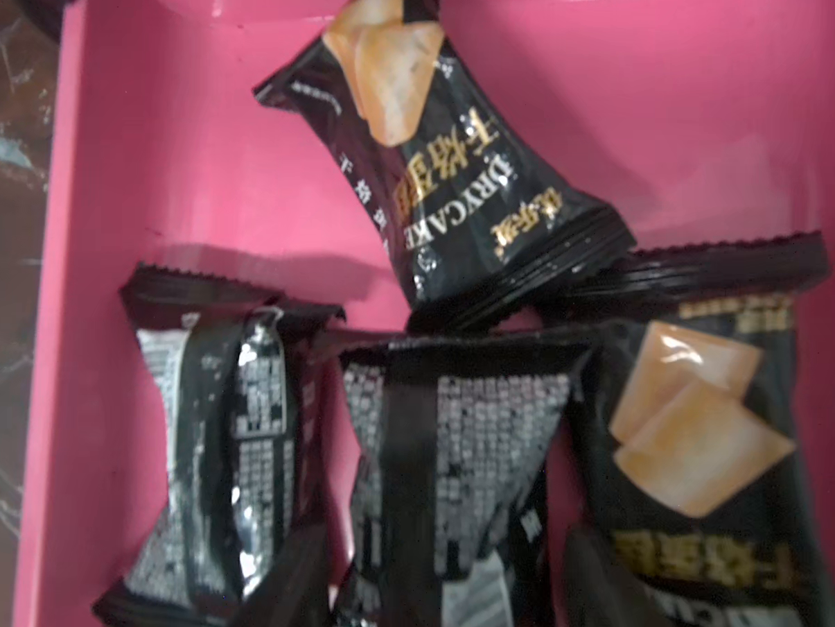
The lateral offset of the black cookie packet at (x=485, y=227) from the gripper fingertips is 0.8 cm to the right.
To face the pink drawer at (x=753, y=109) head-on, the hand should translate 7.0 cm to the right and 7.3 cm up.
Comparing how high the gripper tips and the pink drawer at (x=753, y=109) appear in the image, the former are lower.
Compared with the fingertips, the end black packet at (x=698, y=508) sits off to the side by 4.7 cm to the right.
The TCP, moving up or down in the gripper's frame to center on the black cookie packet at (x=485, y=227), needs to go 5.6 cm up.
